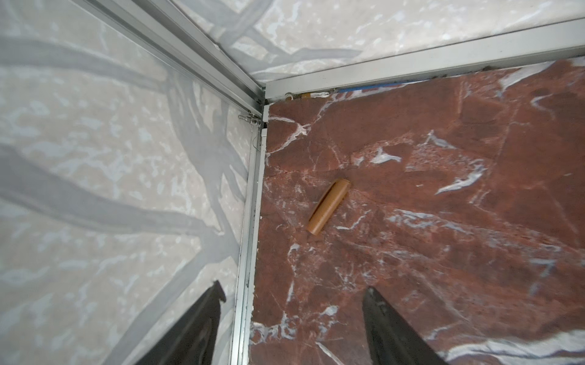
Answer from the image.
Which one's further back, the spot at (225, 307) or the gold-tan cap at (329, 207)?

The spot at (225, 307)

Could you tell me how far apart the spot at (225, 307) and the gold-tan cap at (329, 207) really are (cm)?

18.2 cm

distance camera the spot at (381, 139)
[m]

0.190 m

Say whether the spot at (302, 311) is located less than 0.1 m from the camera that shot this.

No

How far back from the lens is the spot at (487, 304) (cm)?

14.7 cm

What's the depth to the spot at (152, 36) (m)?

0.170 m

